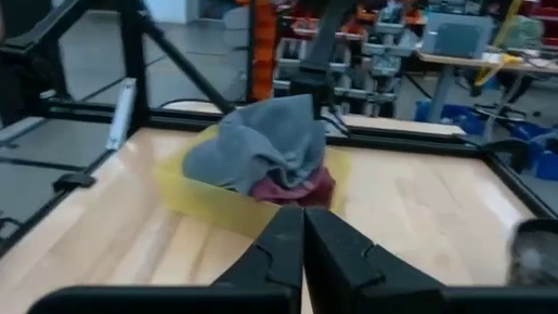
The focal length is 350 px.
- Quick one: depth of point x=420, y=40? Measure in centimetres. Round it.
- 222 centimeters.
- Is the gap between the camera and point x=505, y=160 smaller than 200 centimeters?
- Yes.
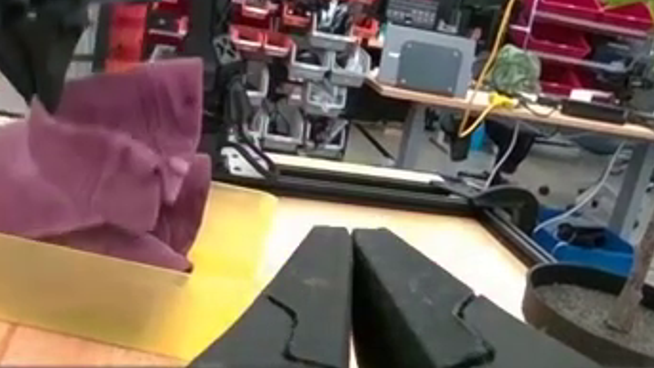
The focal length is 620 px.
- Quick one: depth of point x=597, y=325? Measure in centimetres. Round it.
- 42 centimeters.
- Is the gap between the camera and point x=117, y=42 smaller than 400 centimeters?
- Yes.
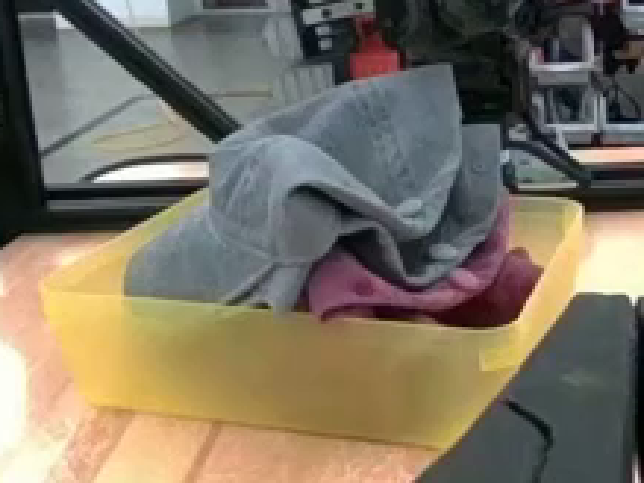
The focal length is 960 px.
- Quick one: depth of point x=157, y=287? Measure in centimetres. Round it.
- 52 centimeters.
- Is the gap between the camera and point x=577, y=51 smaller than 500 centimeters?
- Yes.
